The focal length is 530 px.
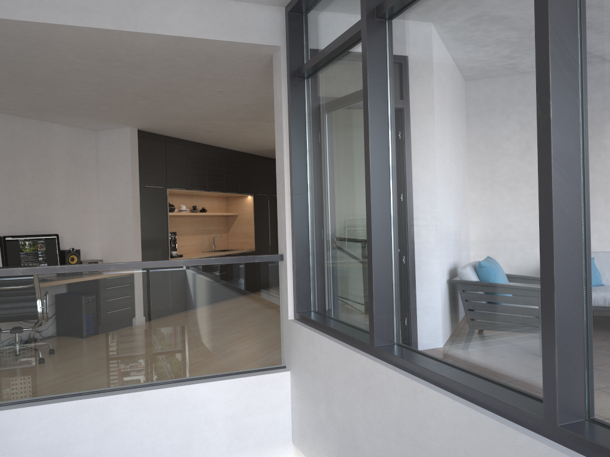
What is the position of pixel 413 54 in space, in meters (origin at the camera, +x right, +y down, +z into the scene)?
(0.55, -0.88, 2.67)

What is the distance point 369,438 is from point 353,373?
36cm

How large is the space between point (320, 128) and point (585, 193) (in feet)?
7.50

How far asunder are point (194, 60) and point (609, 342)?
12.1 feet

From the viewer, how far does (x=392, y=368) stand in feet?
8.71

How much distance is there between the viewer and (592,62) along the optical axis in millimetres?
1711

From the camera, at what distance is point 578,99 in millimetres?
1761

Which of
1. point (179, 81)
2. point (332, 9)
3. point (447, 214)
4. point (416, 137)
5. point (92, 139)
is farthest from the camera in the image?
point (92, 139)

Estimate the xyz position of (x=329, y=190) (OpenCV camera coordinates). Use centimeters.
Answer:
(17, -26, 370)

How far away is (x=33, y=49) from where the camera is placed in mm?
3952

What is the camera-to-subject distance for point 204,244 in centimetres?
972

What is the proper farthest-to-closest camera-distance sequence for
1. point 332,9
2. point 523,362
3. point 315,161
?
point 315,161 → point 332,9 → point 523,362

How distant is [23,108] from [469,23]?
5.30 metres

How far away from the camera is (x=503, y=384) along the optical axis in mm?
2142

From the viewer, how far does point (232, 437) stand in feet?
12.8

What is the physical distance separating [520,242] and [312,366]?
1998 mm

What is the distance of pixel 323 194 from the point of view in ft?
12.4

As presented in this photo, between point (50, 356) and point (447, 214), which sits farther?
point (50, 356)

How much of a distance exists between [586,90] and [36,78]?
14.9ft

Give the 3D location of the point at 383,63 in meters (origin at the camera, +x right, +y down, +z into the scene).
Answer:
(0.43, -0.91, 2.90)

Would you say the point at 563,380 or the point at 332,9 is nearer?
the point at 563,380

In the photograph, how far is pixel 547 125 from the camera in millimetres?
1735

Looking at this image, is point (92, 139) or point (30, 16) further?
point (92, 139)
